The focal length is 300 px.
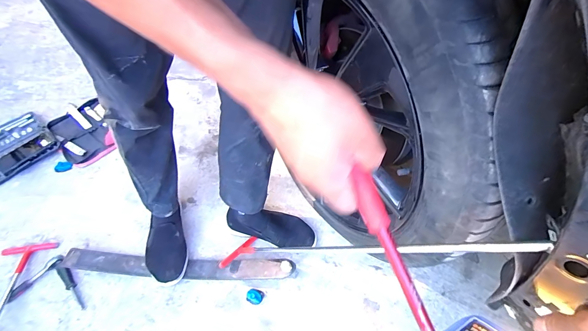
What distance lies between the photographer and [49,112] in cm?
113.4

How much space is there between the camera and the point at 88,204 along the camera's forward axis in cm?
90.3

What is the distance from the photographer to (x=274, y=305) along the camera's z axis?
0.744 m

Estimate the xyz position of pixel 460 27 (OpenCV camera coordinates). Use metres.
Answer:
(0.173, -0.143, 0.306)

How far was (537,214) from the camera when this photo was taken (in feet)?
1.125

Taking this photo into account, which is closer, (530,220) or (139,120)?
(530,220)

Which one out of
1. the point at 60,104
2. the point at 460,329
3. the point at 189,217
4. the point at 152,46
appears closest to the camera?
the point at 460,329

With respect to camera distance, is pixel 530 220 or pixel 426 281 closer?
pixel 530 220

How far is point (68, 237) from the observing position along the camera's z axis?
0.853 meters

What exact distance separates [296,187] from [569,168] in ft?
2.228

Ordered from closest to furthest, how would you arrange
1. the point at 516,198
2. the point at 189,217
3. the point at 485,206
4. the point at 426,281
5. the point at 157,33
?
the point at 157,33 < the point at 516,198 < the point at 485,206 < the point at 426,281 < the point at 189,217

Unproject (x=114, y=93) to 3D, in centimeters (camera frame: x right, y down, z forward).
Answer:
(-27.6, -11.1, 45.5)

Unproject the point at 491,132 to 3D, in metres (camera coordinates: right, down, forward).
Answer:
(0.216, -0.036, 0.323)

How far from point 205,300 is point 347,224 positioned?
415 millimetres

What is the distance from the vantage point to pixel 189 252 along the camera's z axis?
81.1 centimetres

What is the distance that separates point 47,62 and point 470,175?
1.718 m

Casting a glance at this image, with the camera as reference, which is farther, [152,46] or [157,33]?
[152,46]

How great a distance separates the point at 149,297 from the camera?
0.755 metres

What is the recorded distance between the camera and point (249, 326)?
28.43 inches

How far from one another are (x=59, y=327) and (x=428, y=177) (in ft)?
3.001

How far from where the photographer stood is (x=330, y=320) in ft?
2.365

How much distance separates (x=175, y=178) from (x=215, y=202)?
183 millimetres

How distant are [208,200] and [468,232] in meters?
0.708
